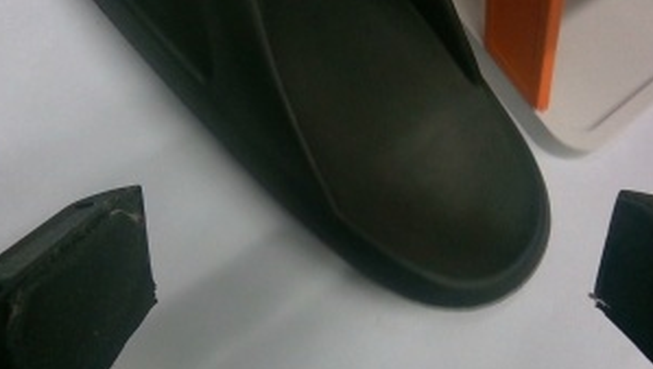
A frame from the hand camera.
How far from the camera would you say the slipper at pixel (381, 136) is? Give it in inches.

7.1 in

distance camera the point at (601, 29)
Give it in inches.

9.1 in

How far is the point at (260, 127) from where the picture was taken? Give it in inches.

6.6 in

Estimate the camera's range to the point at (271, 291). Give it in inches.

7.3 in

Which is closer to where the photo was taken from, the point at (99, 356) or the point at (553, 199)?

The point at (99, 356)

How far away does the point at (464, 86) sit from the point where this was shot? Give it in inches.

7.5 in

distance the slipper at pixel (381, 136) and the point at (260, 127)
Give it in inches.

1.8 in

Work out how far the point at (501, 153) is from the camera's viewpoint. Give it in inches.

7.3 in

